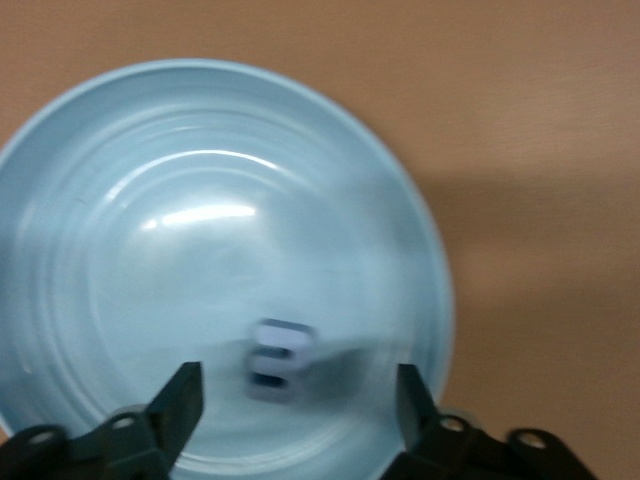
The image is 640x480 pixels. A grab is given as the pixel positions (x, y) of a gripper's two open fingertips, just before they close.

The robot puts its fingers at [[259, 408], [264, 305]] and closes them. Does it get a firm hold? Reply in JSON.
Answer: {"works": true}

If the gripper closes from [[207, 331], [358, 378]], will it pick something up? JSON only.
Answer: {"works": false, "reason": "blocked"}

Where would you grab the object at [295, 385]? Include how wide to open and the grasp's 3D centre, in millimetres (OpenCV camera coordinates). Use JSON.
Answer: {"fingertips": [[229, 352], [334, 369]], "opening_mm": 48, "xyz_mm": [-19, 53, 175]}

